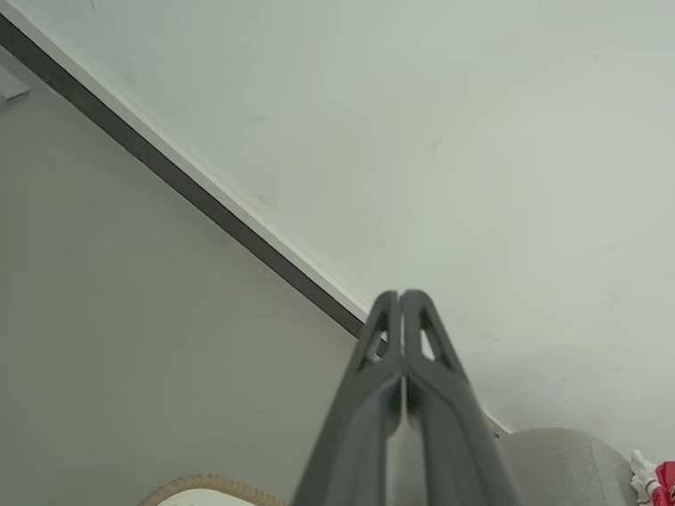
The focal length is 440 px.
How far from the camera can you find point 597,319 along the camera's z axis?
72.7cm

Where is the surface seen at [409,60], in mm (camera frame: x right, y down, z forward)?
(95, -253, 569)

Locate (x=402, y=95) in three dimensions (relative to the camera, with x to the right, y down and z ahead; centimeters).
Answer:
(9.0, -21.5, 59.6)

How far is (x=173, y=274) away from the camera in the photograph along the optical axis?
2.175 ft

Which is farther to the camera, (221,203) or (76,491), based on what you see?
(221,203)

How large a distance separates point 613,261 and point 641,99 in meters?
0.261

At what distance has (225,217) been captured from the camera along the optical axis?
29.88 inches

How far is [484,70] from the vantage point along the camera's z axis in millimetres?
555

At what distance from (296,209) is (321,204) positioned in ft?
0.143

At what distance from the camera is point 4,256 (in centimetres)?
52.1

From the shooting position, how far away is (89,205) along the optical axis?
2.064 feet

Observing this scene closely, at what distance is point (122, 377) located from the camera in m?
0.533

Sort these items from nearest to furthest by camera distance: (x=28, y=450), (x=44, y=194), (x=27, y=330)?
(x=28, y=450)
(x=27, y=330)
(x=44, y=194)

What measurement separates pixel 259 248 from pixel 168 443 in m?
0.354

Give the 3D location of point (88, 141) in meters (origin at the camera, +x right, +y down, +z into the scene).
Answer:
(-0.363, -0.164, 0.686)

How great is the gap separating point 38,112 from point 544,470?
0.869 metres

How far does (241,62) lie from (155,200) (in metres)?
0.252

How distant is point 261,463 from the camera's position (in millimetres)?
584

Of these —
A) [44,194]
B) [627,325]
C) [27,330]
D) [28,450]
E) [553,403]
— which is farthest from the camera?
[553,403]

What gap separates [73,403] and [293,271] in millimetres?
394

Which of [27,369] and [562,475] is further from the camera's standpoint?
[562,475]

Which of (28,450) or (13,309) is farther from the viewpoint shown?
(13,309)

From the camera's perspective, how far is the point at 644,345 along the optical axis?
73.6cm
